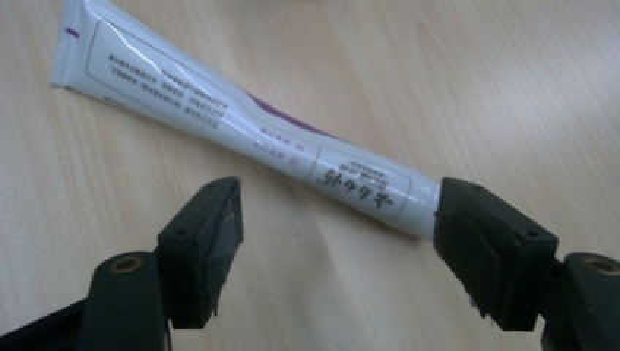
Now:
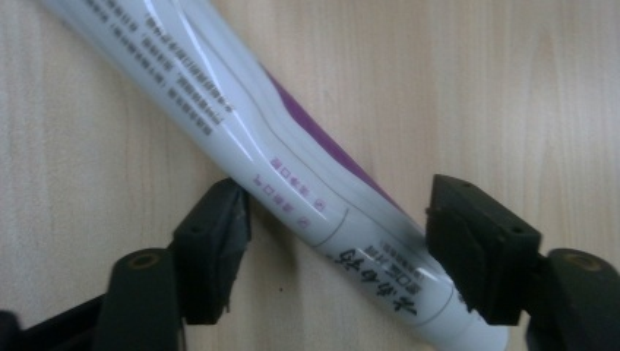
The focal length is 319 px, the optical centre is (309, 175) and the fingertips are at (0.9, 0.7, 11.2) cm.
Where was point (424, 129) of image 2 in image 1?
[360, 102]
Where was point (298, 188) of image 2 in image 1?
[283, 141]
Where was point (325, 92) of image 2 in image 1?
[283, 95]
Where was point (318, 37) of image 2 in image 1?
[267, 64]
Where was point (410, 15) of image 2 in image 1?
[324, 35]
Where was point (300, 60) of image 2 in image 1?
[260, 80]
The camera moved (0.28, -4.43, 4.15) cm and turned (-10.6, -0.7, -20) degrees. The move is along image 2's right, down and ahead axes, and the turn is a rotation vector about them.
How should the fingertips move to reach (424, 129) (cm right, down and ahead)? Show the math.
In image 1: (360, 102)
Lens distortion: small
With the camera's turn undone = (360, 102) rotated by (10.6, 0.7, 20) degrees = (401, 62)
Parallax in y = 62 - 129 = -67 px
Pixels from centre = 62 - 175 = -113 px
Depth = (focal length · move down - pixels from centre · move ahead) / parallax = (319 · (-4.43) - (-113) · 4.15) / (-67) = (-1413.17 - (-468.95)) / (-67) = -944.22 / (-67) = 14.1 cm
Right of the camera = (x - centre x) · depth / focal length = (424 - 309) · 14.1 / 319 = 5.1 cm
Down from the camera = (y - centre y) · depth / focal length = (129 - 175) · 14.1 / 319 = -2.0 cm
From the fingertips = (right, down, depth) - fingertips = (5.1, -2.0, 14.1) - (0.9, 0.7, 11.2) = (4.2, -2.7, 2.9) cm
Between the fingers? no
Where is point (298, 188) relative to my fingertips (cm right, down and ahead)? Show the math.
In image 1: (283, 141)
Lens distortion: small
With the camera's turn undone = (283, 141) rotated by (10.6, 0.7, 20) degrees = (310, 74)
Parallax in y = 74 - 188 = -114 px
Pixels from centre = 74 - 175 = -101 px
Depth = (focal length · move down - pixels from centre · move ahead) / parallax = (319 · (-4.43) - (-101) · 4.15) / (-114) = (-1413.17 - (-419.15)) / (-114) = -994.02 / (-114) = 8.7 cm
Right of the camera = (x - centre x) · depth / focal length = (298 - 309) · 8.7 / 319 = -0.3 cm
Down from the camera = (y - centre y) · depth / focal length = (188 - 175) · 8.7 / 319 = 0.4 cm
From the fingertips = (right, down, depth) - fingertips = (-0.3, 0.4, 8.7) - (0.9, 0.7, 11.2) = (-1.2, -0.3, -2.5) cm
Between the fingers? maybe
